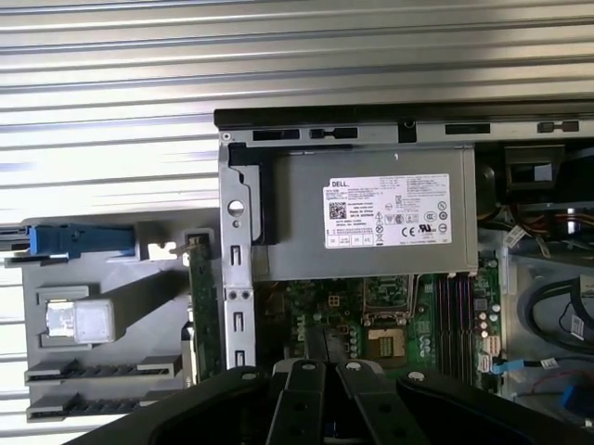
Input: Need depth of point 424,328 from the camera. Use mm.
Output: ~368 mm.
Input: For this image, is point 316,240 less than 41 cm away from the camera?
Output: Yes.
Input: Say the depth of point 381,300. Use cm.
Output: ~36.7 cm.
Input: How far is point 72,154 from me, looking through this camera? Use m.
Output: ~0.378 m.
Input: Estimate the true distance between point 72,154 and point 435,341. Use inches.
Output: ~16.5 in.
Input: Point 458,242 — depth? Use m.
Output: ~0.224 m.
